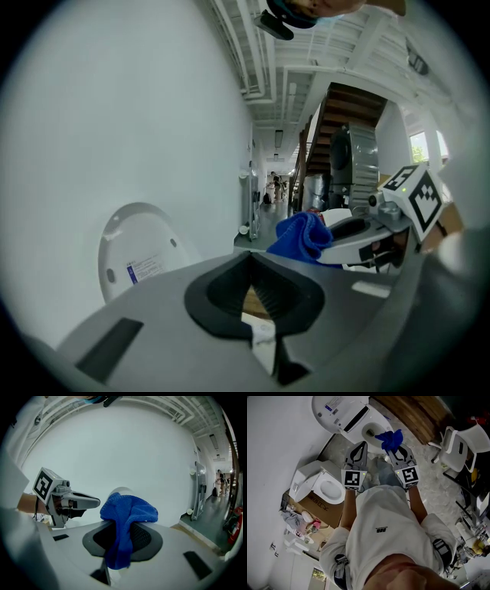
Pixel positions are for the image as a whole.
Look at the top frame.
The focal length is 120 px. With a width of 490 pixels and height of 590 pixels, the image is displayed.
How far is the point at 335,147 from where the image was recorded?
1454 millimetres

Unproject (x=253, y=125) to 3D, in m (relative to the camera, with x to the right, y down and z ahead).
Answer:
(0.178, -1.622, 2.473)

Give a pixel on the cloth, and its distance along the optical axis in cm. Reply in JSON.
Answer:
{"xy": [304, 234], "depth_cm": 12.6}

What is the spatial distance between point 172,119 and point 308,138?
11.264 feet

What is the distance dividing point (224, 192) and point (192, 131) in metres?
0.66

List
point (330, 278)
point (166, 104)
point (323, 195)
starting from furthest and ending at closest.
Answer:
point (323, 195)
point (166, 104)
point (330, 278)

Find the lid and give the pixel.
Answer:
(141, 249)

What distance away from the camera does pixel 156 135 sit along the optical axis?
0.39m

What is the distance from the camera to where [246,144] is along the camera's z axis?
2.00m

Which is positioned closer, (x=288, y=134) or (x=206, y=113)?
(x=206, y=113)

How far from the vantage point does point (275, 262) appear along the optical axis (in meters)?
0.08

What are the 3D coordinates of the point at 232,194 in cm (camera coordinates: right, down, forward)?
(-16.0, -0.1, 140.9)

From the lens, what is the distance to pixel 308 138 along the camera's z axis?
9.437 ft

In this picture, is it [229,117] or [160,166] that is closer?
[160,166]

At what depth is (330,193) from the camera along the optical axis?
1724 millimetres

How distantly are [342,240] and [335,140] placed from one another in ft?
6.70

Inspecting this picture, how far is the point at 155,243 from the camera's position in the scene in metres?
0.34

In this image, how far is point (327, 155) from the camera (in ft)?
8.14

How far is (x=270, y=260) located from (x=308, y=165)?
332.9 cm
